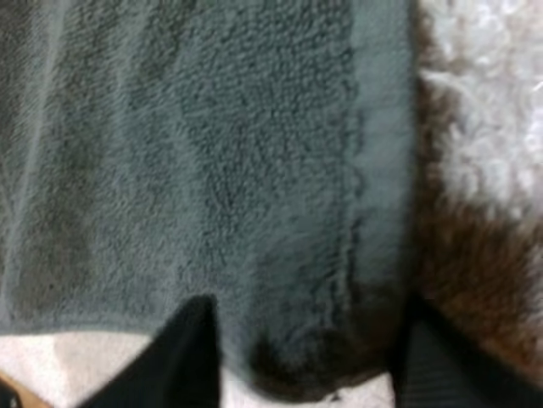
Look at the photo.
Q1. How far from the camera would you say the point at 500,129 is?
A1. Close to 94 mm.

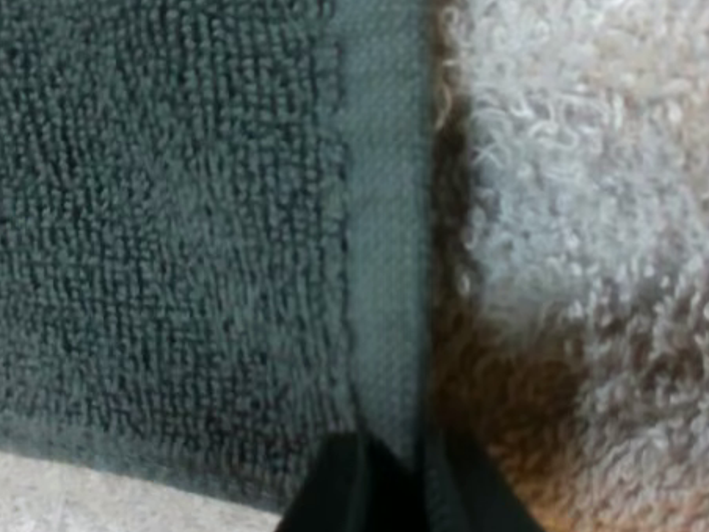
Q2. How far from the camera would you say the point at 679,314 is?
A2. Close to 116 mm.

